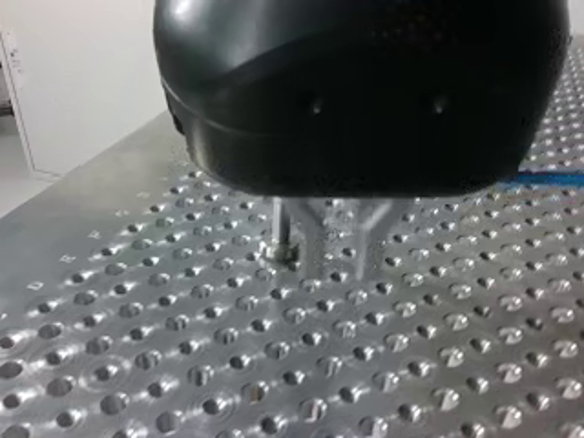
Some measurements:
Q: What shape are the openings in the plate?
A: Round
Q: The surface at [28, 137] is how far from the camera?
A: The camera is 1.604 metres from the surface at [28, 137].
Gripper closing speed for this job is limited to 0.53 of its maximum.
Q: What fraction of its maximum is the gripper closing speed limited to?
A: 0.53
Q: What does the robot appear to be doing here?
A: Handling a small metal part at a plate
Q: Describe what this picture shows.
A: A dark, rounded gripper body with grey fingers hangs over a metal plate covered in rows of holes, next to a small upright metal part.
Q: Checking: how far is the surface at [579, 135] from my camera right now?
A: Approximately 0.381 metres.
